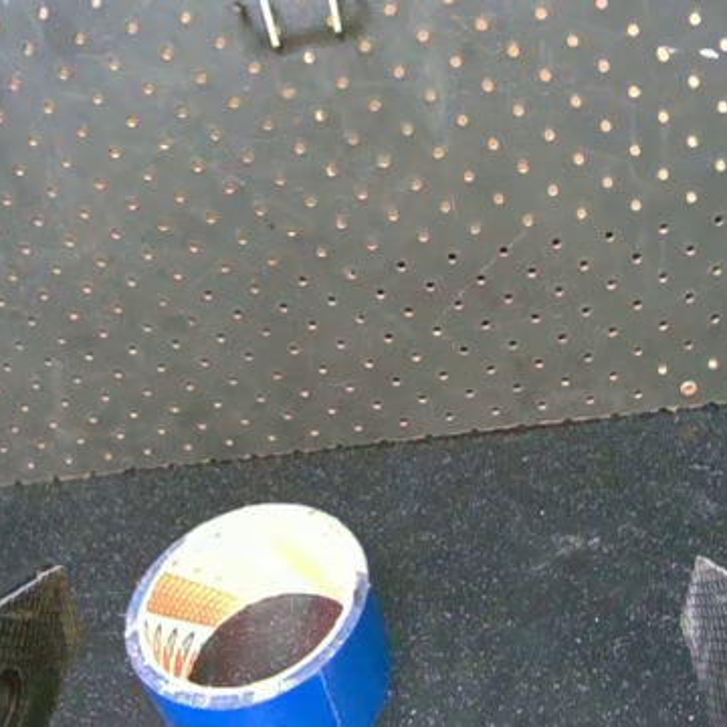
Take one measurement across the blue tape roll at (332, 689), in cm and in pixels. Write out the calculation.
Actual size ≈ 8.8 cm
Edge pixels: (128, 615), (380, 615)
Apparent size = 380 - 128 = 252 px
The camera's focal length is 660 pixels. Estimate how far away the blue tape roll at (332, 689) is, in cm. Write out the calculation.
Distance from the camera = focal length × actual size / apparent size = 660 × 8.8 / 252 = 23.0 cm
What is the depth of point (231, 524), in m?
0.269
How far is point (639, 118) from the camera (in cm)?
29.1
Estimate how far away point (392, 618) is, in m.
0.274
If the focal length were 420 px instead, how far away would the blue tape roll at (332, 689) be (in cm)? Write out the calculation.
Distance from the camera = focal length × actual size / apparent size = 420 × 8.8 / 252 = 14.7 cm
